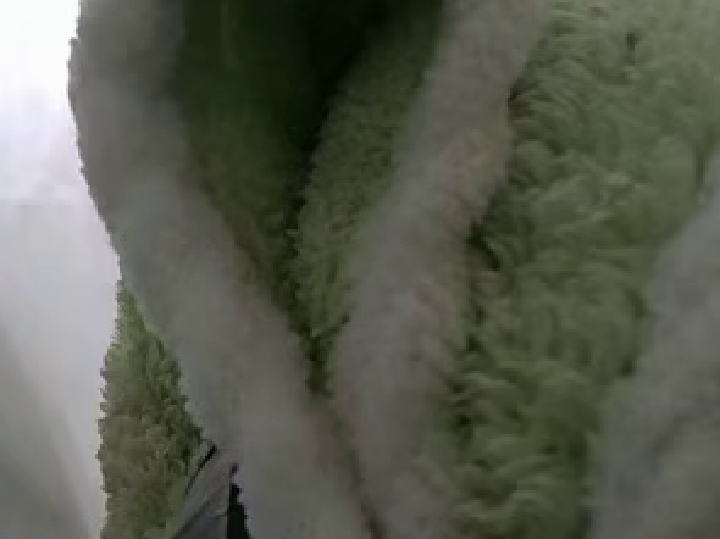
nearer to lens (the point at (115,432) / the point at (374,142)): the point at (374,142)
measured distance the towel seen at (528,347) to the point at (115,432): 64 mm
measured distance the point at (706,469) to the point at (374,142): 30 mm
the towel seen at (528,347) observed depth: 56 mm
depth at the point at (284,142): 73 mm
